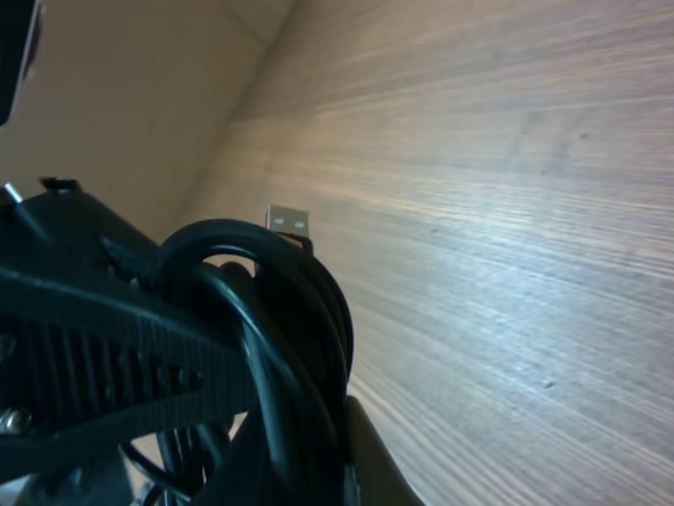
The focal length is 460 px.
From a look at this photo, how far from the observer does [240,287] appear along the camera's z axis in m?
0.09

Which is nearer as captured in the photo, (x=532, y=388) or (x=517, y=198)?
(x=532, y=388)

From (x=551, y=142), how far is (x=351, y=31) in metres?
0.40

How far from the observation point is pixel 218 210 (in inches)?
27.38

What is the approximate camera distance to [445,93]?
0.42 metres

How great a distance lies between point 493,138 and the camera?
14.01 inches

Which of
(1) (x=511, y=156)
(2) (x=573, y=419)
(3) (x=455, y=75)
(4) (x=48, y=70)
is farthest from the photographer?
(4) (x=48, y=70)

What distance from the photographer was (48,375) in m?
0.10

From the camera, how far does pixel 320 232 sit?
0.47 m

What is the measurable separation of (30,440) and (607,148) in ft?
1.05

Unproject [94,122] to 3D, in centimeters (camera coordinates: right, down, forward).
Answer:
(-39.6, -21.2, 71.8)

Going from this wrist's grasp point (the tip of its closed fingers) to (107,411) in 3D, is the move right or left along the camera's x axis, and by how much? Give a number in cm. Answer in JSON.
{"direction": "left", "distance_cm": 5.0}

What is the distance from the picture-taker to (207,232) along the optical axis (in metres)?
0.10

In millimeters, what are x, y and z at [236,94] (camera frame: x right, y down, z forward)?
(-187, -293, 833)

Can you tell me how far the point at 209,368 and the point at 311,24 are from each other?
0.76 m

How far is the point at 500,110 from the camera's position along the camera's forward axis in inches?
14.32

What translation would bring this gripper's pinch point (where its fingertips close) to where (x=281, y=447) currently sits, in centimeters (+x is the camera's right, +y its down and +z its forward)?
(-0.4, -0.1, -1.7)

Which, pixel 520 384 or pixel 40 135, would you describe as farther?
pixel 40 135

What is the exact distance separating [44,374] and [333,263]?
0.34 meters

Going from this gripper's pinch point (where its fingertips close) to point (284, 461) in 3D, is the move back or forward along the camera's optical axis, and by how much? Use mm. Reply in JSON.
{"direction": "back", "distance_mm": 18}

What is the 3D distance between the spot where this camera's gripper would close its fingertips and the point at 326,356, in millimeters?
14

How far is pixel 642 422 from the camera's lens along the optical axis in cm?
21.8

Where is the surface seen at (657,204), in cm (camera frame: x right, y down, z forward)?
(17.3, -2.6, 25.4)

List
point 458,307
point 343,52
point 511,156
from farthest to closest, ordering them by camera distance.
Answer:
1. point 343,52
2. point 511,156
3. point 458,307

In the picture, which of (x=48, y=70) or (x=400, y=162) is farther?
(x=48, y=70)

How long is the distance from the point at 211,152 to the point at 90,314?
779mm

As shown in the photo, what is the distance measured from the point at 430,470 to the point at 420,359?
0.07m
